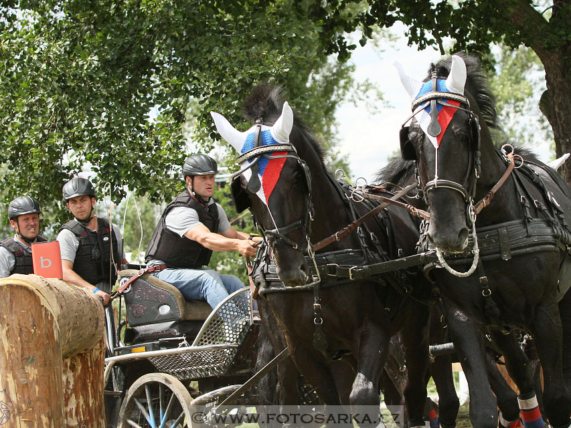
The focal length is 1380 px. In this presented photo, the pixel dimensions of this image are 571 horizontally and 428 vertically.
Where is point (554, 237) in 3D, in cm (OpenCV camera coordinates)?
(149, 13, 763)

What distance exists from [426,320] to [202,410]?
2.38 meters

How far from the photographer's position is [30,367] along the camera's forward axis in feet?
22.5

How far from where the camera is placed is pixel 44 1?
1619 centimetres

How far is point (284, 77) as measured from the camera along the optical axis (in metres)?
14.0

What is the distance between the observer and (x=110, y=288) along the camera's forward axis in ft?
43.8

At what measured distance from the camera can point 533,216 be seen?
7778 millimetres

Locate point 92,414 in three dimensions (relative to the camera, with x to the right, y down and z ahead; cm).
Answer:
(-114, 119, 821)

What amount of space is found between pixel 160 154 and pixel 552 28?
4278mm

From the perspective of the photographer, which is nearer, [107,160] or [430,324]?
[430,324]

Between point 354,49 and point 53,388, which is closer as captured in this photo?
point 53,388

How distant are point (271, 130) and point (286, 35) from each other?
6.83m

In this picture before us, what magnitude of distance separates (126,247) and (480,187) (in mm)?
42079

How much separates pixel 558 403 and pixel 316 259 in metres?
1.58

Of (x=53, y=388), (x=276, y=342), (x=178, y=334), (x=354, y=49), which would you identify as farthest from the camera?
(x=354, y=49)

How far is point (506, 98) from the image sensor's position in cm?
4576

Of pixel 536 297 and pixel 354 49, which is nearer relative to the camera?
pixel 536 297

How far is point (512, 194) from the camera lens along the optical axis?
7822 millimetres

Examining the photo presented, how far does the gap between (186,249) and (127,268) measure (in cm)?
130

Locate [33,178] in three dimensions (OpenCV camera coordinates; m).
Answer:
(-2.88, -0.41, 15.88)

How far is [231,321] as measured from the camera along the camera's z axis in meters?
10.8

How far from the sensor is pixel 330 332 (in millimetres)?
7979

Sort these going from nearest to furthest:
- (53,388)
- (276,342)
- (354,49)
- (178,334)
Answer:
(53,388), (276,342), (178,334), (354,49)
